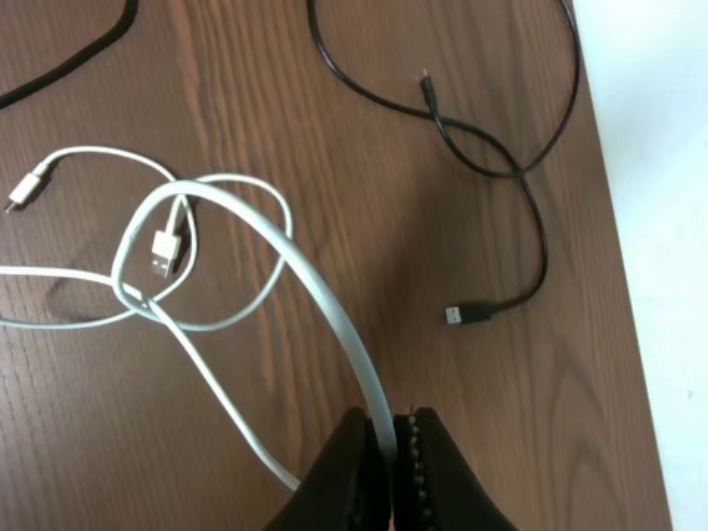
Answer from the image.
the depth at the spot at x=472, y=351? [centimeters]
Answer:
Approximately 38.0 centimeters
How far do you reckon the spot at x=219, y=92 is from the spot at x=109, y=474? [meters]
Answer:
Approximately 0.239 meters
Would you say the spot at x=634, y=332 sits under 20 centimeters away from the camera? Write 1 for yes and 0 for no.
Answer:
0
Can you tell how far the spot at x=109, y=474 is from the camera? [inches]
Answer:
Approximately 11.3 inches
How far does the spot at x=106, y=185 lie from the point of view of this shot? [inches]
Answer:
Approximately 11.4 inches
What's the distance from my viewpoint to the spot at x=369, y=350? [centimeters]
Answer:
Approximately 34.7 centimeters
